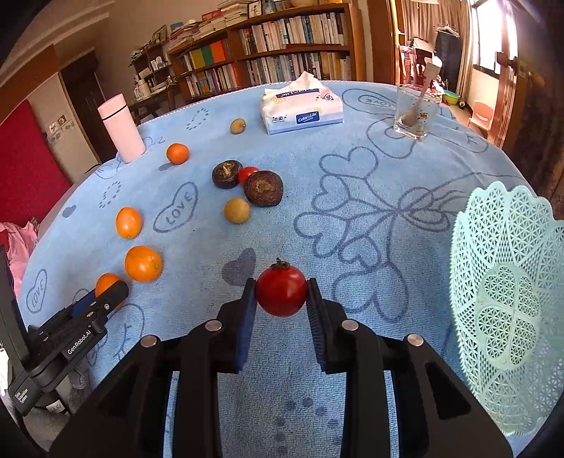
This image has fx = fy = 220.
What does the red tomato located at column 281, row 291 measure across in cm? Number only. 2.8
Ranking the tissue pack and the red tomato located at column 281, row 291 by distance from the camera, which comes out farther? tissue pack
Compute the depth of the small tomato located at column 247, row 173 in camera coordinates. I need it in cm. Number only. 22.9
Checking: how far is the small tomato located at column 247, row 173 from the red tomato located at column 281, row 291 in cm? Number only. 15.8
